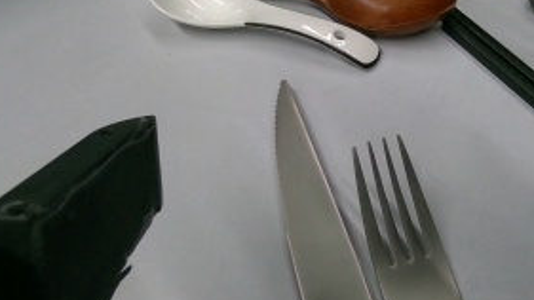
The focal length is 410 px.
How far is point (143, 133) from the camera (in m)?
0.081
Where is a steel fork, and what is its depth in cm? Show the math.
Location: (411, 264)
Edges: (371, 248), (434, 227)
Size in pixels = sqrt((434 - 371)^2 + (248 - 227)^2) = 66 px
Real size: about 2.3 cm
Depth = focal length * real size / size in pixels = 410 * 2.3 / 66 = 14.3 cm
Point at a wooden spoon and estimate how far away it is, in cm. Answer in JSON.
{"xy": [386, 8], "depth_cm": 20.2}
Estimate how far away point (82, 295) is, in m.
0.065
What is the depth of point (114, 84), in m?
0.208
